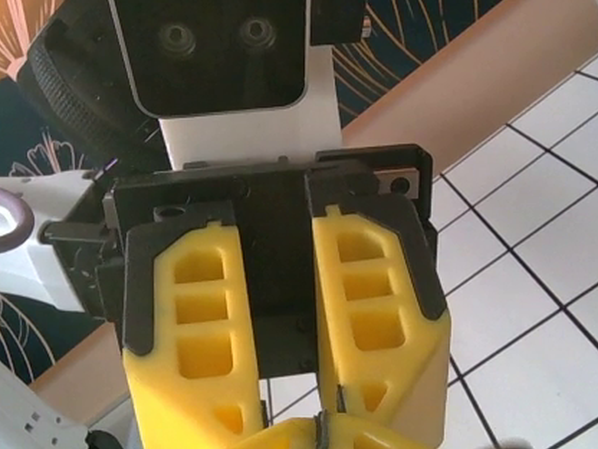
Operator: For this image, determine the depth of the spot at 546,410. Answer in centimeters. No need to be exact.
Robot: Its depth is about 40 centimeters.
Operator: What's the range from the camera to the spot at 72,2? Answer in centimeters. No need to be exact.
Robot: It's about 20 centimeters away.
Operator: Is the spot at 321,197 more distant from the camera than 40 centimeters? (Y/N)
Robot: N
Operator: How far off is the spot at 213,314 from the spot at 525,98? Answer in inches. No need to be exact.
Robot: I'd say 29 inches.
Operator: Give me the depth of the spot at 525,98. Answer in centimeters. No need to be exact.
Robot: Approximately 75 centimeters.
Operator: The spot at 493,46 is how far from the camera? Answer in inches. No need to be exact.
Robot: 28 inches or so.
